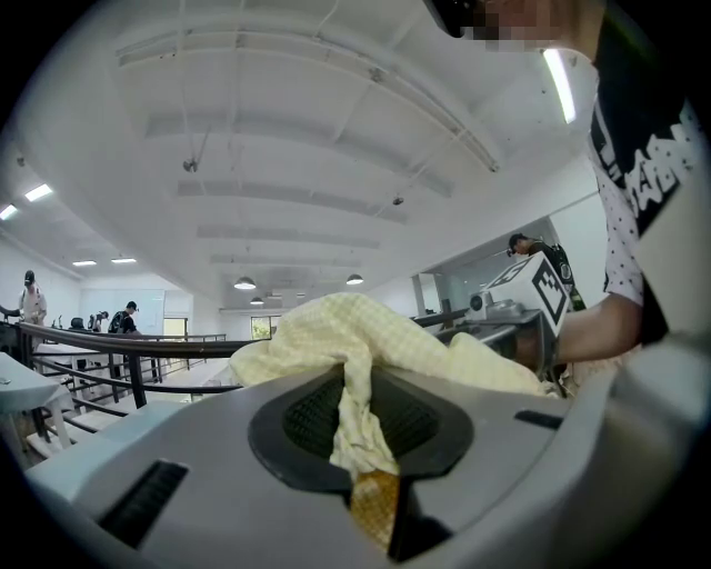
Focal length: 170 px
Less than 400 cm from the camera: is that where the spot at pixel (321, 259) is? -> no
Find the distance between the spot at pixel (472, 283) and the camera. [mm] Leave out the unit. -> 4739
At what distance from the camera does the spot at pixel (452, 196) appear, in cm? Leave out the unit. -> 339.2
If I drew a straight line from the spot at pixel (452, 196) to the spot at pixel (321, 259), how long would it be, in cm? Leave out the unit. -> 455.2
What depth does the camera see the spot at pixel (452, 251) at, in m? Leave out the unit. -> 3.632
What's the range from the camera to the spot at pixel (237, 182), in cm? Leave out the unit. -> 255.9
